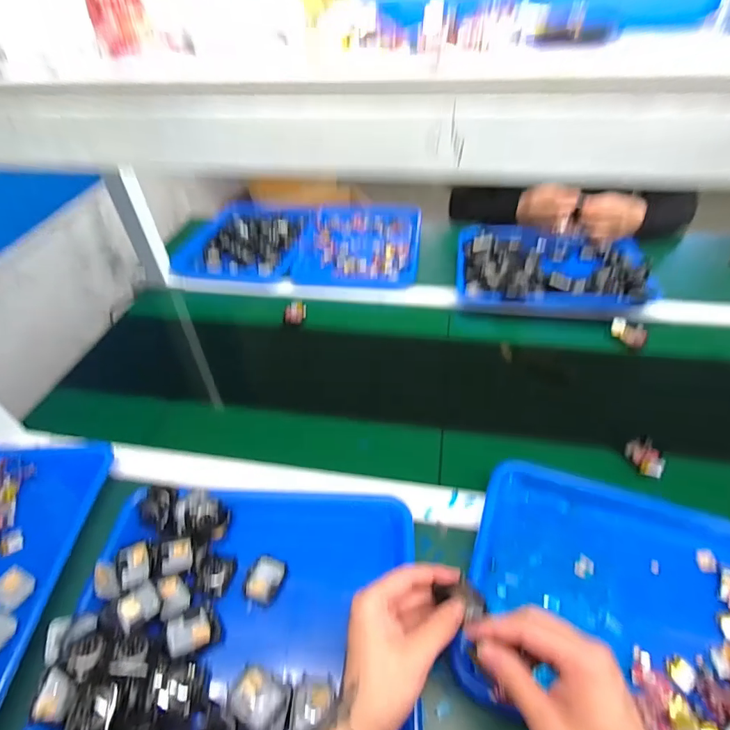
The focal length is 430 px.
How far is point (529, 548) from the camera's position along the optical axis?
0.456 meters

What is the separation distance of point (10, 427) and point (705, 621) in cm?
82.6

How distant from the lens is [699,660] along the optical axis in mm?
380

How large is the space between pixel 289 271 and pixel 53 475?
20.81 inches

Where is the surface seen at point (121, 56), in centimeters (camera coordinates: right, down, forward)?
(-15.9, -19.9, 28.9)

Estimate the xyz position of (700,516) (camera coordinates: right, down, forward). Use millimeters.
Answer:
(371, 170, 480)

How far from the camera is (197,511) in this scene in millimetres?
457

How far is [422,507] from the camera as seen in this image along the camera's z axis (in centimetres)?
50.5

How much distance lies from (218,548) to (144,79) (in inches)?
16.67

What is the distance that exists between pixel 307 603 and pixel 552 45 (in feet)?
1.596

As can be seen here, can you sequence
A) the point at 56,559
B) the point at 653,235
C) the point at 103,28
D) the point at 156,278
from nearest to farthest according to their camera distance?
the point at 103,28
the point at 56,559
the point at 156,278
the point at 653,235

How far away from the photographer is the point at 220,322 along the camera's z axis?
917 mm

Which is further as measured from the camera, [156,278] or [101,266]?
[101,266]

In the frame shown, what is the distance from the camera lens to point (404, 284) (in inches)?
32.46

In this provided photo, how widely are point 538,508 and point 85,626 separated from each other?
1.557ft

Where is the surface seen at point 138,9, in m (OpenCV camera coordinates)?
(-0.139, -0.216, 0.274)

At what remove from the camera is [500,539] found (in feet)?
1.502

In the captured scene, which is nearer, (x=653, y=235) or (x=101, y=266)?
(x=653, y=235)

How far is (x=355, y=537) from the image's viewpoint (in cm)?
46.3

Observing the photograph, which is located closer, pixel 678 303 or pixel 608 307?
pixel 608 307

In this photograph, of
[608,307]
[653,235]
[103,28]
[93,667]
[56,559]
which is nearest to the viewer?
[103,28]

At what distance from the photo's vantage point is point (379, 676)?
0.286m

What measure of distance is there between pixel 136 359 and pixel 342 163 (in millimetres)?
1144
